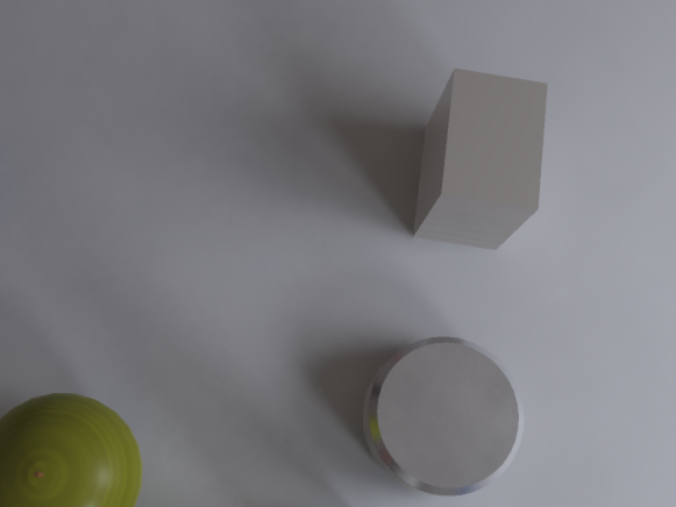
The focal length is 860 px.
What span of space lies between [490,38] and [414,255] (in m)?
0.16

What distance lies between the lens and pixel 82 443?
403 millimetres

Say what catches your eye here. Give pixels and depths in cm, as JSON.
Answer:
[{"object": "block", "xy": [481, 159], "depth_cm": 45.0}]

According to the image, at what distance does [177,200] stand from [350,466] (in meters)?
0.19

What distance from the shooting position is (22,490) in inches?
15.42

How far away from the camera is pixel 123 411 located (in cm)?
47.7

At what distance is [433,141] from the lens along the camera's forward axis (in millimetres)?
498

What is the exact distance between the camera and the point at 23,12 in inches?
21.02

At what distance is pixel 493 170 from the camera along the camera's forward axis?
44.9 cm

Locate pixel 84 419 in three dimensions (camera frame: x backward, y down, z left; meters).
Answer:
(-0.412, 0.080, 0.122)

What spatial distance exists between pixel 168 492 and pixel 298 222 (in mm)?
171

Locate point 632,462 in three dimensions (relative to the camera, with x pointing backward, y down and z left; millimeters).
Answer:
(-498, 121, -170)

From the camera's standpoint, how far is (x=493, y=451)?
457mm

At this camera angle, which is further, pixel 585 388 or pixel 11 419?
pixel 585 388

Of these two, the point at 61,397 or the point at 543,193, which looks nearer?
the point at 61,397

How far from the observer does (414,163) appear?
1.749 feet

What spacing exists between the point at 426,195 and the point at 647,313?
156 millimetres

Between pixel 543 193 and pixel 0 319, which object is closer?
pixel 0 319
